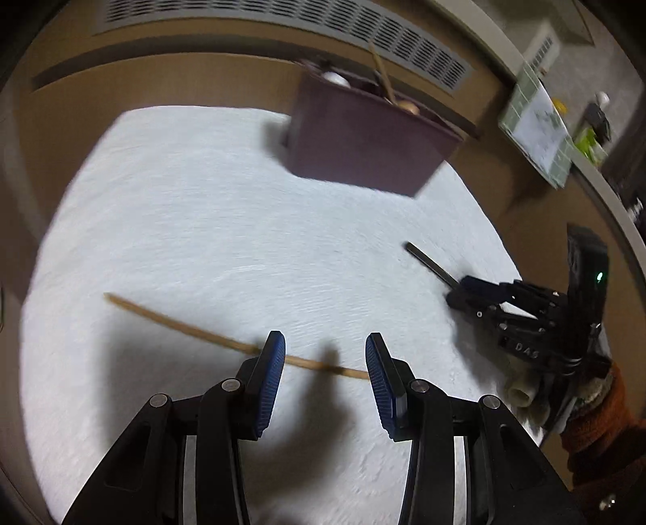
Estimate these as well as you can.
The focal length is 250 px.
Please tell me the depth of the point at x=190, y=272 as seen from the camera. 144mm
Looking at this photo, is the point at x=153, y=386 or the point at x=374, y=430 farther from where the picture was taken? the point at x=374, y=430
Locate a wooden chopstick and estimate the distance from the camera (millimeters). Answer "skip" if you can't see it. x=181, y=329, 124mm
